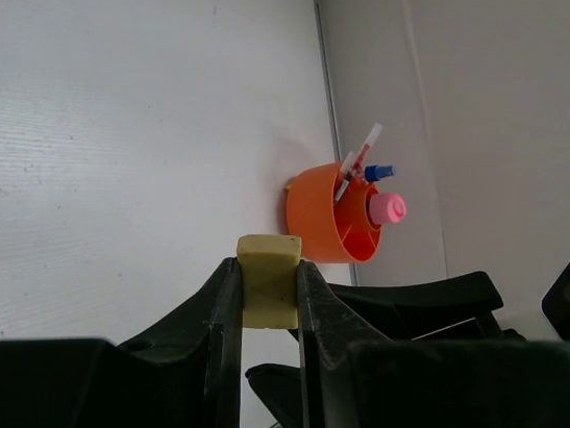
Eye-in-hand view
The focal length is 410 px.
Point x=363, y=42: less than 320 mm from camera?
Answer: no
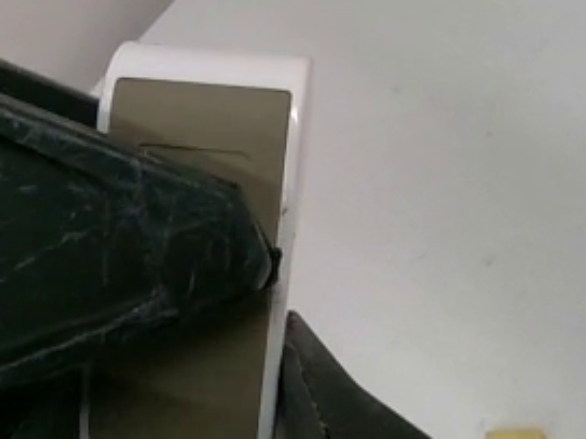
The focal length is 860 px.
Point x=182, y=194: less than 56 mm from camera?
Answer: no
